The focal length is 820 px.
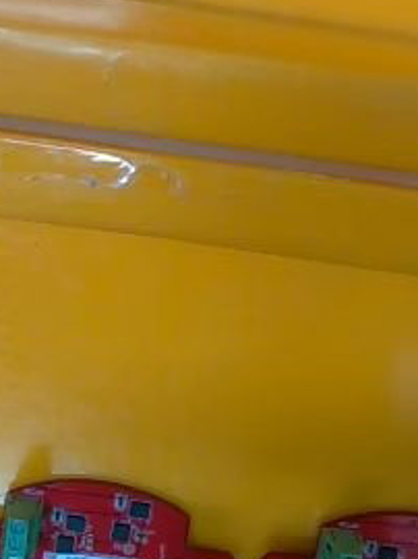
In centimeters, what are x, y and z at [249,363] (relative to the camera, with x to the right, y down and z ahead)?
(1.1, 2.3, 22.1)

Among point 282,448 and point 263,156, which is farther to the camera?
point 282,448

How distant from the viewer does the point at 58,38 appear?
0.433ft

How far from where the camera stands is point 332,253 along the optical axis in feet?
0.474

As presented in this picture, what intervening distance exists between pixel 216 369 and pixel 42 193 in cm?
9.6

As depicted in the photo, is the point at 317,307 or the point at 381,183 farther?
the point at 317,307

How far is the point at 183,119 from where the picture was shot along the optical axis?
0.446ft

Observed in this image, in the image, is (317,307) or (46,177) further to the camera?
(317,307)

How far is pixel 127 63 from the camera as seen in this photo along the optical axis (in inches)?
5.23

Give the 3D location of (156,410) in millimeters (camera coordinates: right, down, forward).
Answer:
(-15, 37, 226)

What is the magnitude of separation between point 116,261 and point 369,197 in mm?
88

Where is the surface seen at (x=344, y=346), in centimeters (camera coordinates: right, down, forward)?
(3.6, 1.8, 22.0)

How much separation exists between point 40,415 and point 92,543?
0.140ft

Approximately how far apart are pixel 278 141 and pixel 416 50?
0.074m

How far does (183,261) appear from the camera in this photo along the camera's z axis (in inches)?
8.33

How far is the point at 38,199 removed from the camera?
0.140 metres

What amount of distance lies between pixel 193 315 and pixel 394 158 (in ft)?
0.297

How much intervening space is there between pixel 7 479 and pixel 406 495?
0.381 ft

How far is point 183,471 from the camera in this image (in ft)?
0.762

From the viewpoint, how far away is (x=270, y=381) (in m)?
0.223

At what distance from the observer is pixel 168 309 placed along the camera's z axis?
0.708 ft
